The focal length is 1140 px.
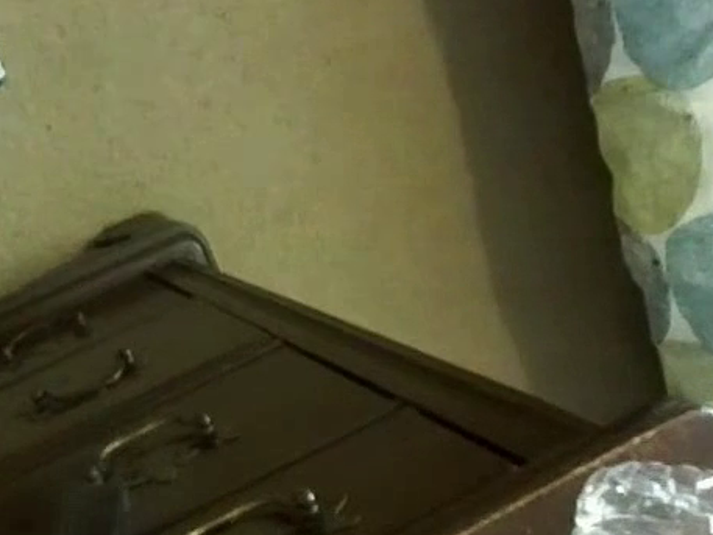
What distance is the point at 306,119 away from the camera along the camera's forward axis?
1.222m

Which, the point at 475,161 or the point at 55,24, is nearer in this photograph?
the point at 55,24

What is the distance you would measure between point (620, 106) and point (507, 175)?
0.719ft

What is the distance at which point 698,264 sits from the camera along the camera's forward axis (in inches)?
42.91

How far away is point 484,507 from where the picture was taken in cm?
38.0

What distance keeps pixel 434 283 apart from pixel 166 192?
1.067 ft

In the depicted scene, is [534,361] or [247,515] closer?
[247,515]

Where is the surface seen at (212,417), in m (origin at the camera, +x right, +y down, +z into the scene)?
(-0.077, 0.080, 0.604)

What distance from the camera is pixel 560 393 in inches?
53.97

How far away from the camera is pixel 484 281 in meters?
1.323

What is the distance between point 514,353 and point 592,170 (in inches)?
8.88

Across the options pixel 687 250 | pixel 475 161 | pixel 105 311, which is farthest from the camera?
pixel 475 161

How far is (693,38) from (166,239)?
482mm

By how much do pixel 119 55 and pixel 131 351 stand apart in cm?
45.3

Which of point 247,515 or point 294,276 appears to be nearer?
point 247,515

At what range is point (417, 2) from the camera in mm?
1266

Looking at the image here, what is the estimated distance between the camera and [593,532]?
39.0 cm

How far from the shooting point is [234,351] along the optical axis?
0.694 meters

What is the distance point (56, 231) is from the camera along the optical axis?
1113 millimetres

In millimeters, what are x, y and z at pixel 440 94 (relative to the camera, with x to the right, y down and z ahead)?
(87, -185, 1286)

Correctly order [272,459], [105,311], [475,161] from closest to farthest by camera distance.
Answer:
[272,459] → [105,311] → [475,161]

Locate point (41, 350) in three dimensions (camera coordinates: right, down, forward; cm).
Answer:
(-24.4, 6.4, 86.3)

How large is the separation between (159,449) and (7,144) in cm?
59.8
